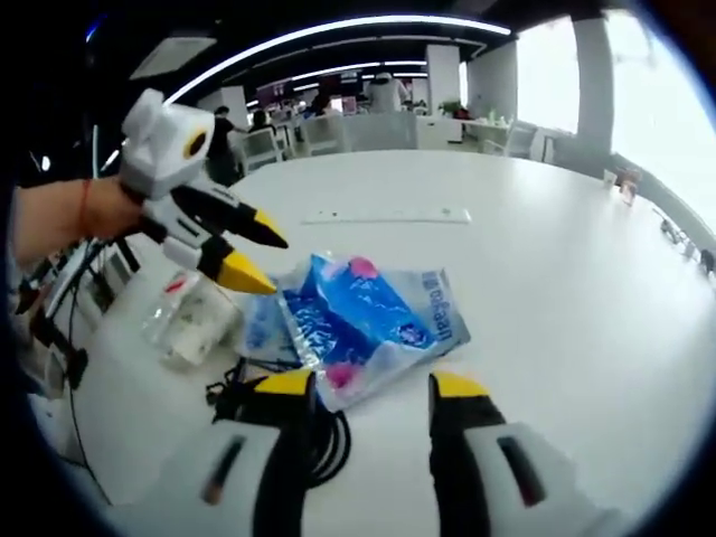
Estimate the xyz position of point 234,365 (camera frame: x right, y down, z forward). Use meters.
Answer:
(-0.136, 0.096, 0.197)

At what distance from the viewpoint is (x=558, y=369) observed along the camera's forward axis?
15.2cm

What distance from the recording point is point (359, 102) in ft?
8.371

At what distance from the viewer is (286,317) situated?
220 millimetres

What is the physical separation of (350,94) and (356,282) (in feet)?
10.756

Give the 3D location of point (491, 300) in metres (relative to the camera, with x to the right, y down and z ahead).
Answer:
(0.136, 0.032, 0.231)

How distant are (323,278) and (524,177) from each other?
2.232ft

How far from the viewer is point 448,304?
20.6 centimetres

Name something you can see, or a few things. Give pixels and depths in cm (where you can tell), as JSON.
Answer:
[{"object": "small clear bag", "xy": [192, 319]}, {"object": "packet", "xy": [364, 319], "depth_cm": 18.2}, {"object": "black cable", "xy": [344, 439]}]

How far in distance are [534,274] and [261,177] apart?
86.8 centimetres

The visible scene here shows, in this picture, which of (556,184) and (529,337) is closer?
(529,337)

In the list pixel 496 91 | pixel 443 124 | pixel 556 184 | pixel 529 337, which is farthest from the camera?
pixel 496 91

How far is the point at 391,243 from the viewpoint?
331 millimetres

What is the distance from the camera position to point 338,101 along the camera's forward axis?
253.7 centimetres

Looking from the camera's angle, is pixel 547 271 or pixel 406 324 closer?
pixel 406 324

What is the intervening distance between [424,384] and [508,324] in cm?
10.8

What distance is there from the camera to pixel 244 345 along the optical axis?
19.8cm

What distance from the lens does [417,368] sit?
0.184 metres
